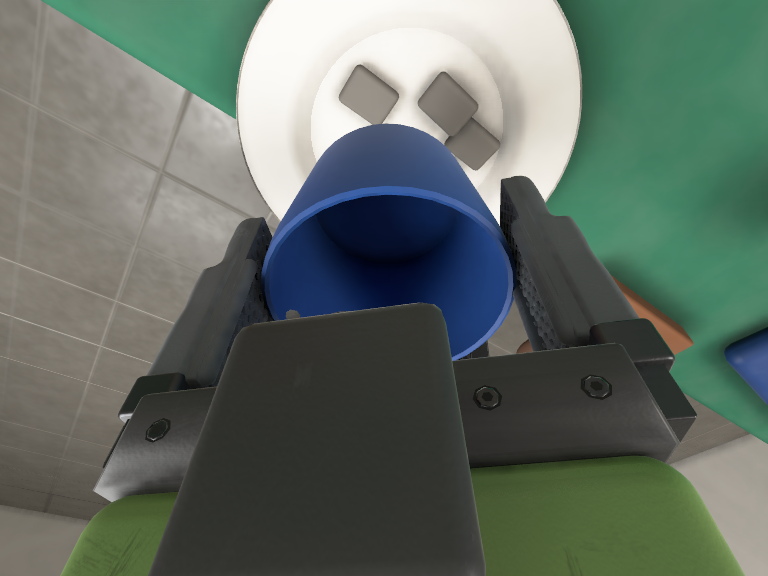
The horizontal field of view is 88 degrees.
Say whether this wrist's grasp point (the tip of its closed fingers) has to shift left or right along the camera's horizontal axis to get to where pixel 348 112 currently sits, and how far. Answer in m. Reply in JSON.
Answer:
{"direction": "left", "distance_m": 0.020}

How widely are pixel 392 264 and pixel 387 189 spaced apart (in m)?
0.099

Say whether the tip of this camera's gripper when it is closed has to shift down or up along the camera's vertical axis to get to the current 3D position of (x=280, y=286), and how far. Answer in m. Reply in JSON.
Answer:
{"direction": "down", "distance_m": 0.023}

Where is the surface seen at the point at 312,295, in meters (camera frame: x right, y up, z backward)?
(-0.031, -0.003, -0.169)

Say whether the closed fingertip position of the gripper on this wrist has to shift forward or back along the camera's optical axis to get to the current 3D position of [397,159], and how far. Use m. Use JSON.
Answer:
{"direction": "back", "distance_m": 0.033}

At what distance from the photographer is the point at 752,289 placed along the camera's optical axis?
1.067 feet

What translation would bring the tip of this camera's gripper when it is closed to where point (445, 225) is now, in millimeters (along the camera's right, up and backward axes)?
(29, 7, -35)

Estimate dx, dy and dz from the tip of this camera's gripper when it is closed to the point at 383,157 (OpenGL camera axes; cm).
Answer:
(0.0, 1.8, 3.2)

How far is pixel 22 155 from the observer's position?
1.051 metres

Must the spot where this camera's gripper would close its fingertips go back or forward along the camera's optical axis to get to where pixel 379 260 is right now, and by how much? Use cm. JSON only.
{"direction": "forward", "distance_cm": 4.9}

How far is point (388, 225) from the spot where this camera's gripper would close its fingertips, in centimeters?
3.6

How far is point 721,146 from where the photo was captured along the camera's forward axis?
24.5 centimetres

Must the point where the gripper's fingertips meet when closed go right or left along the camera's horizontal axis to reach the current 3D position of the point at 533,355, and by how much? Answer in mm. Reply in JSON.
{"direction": "right", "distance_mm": 27}

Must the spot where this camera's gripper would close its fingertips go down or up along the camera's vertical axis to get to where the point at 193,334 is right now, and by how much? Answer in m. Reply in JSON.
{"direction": "down", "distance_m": 0.036}

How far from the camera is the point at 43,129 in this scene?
3.300 ft

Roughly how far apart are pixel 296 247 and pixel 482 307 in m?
0.079

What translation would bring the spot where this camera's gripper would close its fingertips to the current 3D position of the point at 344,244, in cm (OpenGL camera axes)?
(-2.0, -0.2, -4.2)

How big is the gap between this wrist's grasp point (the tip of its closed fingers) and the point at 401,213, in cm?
3.4

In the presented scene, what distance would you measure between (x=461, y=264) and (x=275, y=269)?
82 millimetres

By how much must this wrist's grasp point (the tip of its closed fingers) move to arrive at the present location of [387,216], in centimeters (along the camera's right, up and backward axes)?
(0.1, 1.0, -3.1)
